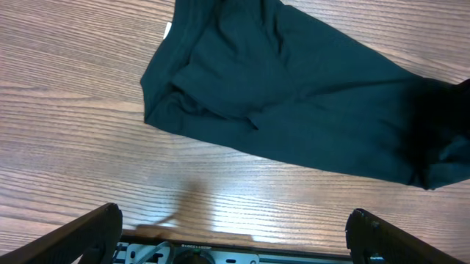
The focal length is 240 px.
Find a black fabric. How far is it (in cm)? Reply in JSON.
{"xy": [265, 85], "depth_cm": 37.5}
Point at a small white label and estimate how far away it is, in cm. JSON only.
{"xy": [169, 24], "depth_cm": 35.0}
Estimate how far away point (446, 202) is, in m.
0.449
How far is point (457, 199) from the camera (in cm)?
45.1
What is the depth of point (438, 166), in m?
0.399
